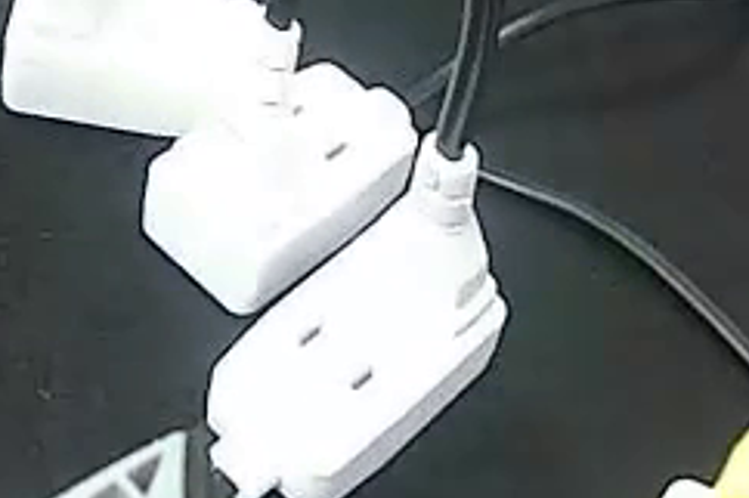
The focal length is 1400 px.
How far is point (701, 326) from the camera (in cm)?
26.9
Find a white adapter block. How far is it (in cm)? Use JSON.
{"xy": [267, 187], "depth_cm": 24.8}
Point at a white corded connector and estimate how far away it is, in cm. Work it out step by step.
Position in the image: (372, 347)
Endpoints: (236, 490), (479, 226)
Apparent span = √((479 - 236)² + (490 - 226)²) = 359 px
Actual span ≈ 5.8 cm
Depth = focal length · actual span / apparent span = 1400 · 5.8 / 359 = 22.6 cm
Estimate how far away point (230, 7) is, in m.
0.28
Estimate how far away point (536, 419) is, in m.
0.25
